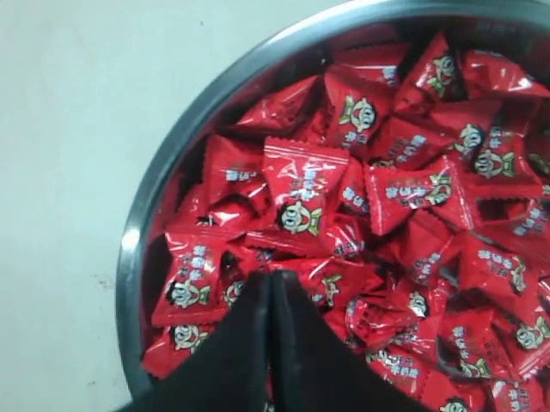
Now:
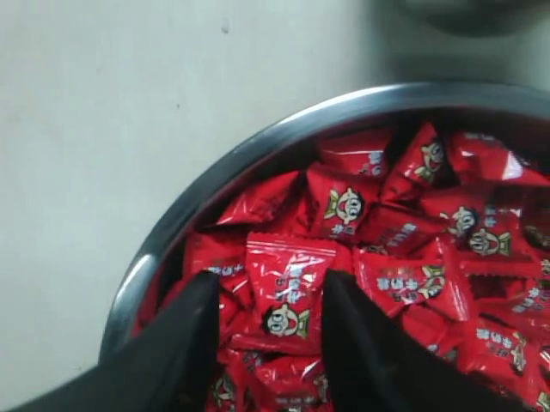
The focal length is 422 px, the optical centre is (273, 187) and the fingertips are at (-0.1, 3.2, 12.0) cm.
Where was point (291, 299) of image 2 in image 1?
[305, 197]
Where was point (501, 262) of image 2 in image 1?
[504, 184]
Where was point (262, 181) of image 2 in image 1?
[282, 88]
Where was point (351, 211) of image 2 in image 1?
[364, 120]
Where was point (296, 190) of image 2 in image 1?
[312, 99]
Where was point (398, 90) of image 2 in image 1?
out of view
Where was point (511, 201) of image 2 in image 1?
[517, 120]
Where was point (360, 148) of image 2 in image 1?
[375, 62]
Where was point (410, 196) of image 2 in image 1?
[420, 109]
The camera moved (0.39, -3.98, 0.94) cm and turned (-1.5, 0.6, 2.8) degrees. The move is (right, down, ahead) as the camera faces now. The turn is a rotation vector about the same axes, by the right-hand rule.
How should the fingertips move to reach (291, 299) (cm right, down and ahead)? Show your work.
In image 1: (305, 197)
Lens distortion: small
Without the rotation = (305, 197) rotated by (1.5, -0.6, -2.8) degrees = (301, 184)
Disparity in y = 184 − 299 = -115 px
Pixels from centre = 184 − 187 = -3 px
Depth = (focal length × move down − pixels from centre × move ahead) ÷ disparity = (422 × (-3.98) − (-3) × 0.94) ÷ (-115) = (-1679.56 − (-2.82)) ÷ (-115) = -1676.74 ÷ (-115) = 14.6 cm
Right of the camera = (x − centre x) × depth ÷ focal length = (291 − 273) × 14.6 ÷ 422 = 0.6 cm
Down from the camera = (y − centre y) × depth ÷ focal length = (299 − 187) × 14.6 ÷ 422 = 3.9 cm
From the fingertips = (right, down, depth) − fingertips = (0.6, 3.9, 14.6) − (-0.1, 3.2, 12.0) = (0.7, 0.7, 2.6) cm
If I closed now, would that point be between the fingertips? no
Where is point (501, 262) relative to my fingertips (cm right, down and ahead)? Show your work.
In image 1: (504, 184)
Lens distortion: small
Without the rotation = (504, 184) rotated by (1.5, -0.6, -2.8) degrees = (498, 162)
Disparity in y = 162 − 262 = -100 px
Pixels from centre = 162 − 187 = -25 px
Depth = (focal length × move down − pixels from centre × move ahead) ÷ disparity = (422 × (-3.98) − (-25) × 0.94) ÷ (-100) = (-1679.56 − (-23.5)) ÷ (-100) = -1656.06 ÷ (-100) = 16.6 cm
Right of the camera = (x − centre x) × depth ÷ focal length = (501 − 273) × 16.6 ÷ 422 = 9.0 cm
Down from the camera = (y − centre y) × depth ÷ focal length = (262 − 187) × 16.6 ÷ 422 = 3.0 cm
From the fingertips = (right, down, depth) − fingertips = (9.0, 3.0, 16.6) − (-0.1, 3.2, 12.0) = (9.1, -0.2, 4.6) cm
If I closed now, would that point be between the fingertips? no
